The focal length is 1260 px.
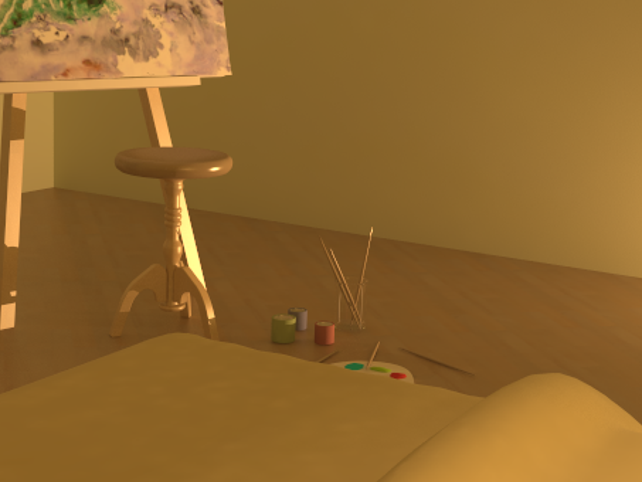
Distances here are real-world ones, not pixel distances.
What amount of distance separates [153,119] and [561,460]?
2.71 m

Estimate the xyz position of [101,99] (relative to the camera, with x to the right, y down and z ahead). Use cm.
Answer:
(-105, -68, 606)

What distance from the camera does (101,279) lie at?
450cm

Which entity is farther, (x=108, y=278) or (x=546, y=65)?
(x=546, y=65)

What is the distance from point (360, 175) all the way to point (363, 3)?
0.73 metres

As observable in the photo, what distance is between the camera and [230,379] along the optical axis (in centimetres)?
213

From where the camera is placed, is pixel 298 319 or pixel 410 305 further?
pixel 410 305

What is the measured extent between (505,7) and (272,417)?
10.8ft

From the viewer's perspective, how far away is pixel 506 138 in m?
5.01

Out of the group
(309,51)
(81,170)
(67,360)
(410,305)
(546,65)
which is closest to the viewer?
(67,360)

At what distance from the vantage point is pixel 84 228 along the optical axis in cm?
535

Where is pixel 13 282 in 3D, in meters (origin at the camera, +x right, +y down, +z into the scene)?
(-0.94, 0.13, 3.89)

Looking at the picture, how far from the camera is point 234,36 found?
5604mm

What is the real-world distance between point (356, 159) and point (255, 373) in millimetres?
3278

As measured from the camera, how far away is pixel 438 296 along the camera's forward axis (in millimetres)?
4421

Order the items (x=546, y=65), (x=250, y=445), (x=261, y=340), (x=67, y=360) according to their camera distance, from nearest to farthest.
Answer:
(x=250, y=445)
(x=67, y=360)
(x=261, y=340)
(x=546, y=65)

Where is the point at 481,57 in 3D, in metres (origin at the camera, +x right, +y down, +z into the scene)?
(0.64, -0.74, 5.01)

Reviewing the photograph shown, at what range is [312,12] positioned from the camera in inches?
212

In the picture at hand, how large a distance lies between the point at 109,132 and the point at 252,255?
145 centimetres

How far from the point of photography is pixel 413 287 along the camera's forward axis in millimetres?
4551

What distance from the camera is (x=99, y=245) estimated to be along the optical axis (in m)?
5.04

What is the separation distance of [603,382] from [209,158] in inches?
52.7

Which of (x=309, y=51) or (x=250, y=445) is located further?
(x=309, y=51)
